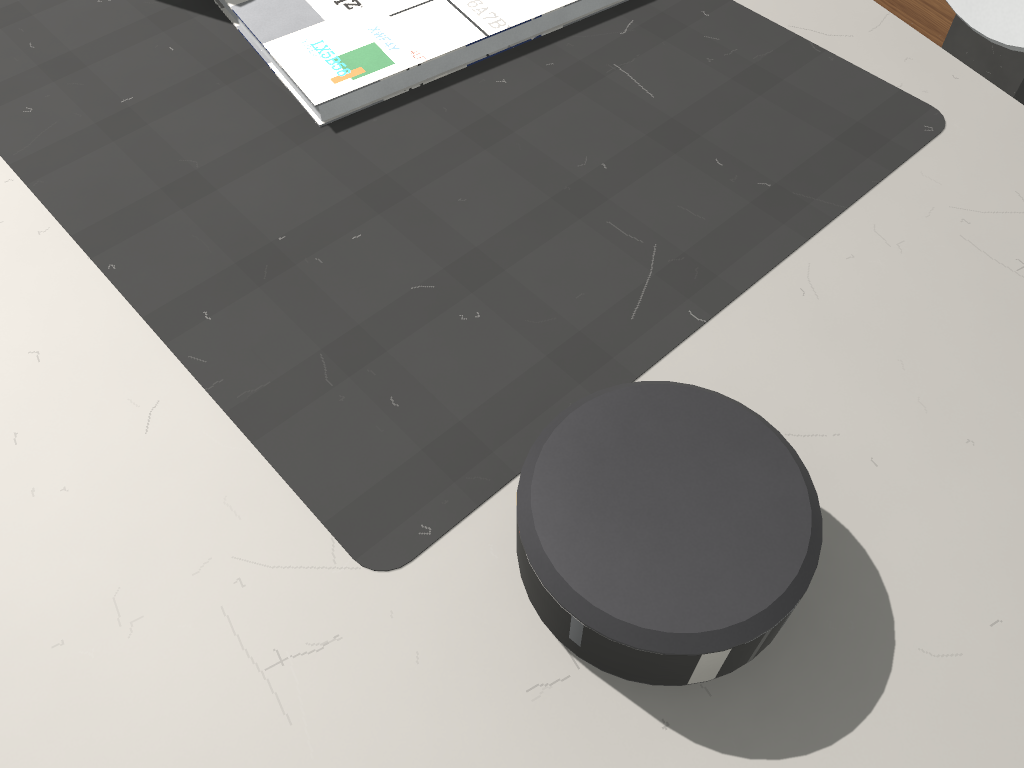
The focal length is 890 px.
Seen from the camera, the surface at column 560, row 582 lies at a depth of 234mm.
In this image, the depth of the surface at column 340, row 188 is roughly 370mm.
The distance from the can at column 665, row 531 to the surface at column 434, row 28 is 280mm.
Between the can at column 665, row 531 and the surface at column 434, row 28, the greater distance from the camera belongs to the surface at column 434, row 28.
Measured from the camera, the surface at column 557, row 530 is 241mm away.
The camera depth at the surface at column 300, row 726 is 246mm.
The real-world distance between the surface at column 646, row 533 and the surface at column 560, row 582 is approximately 27mm.
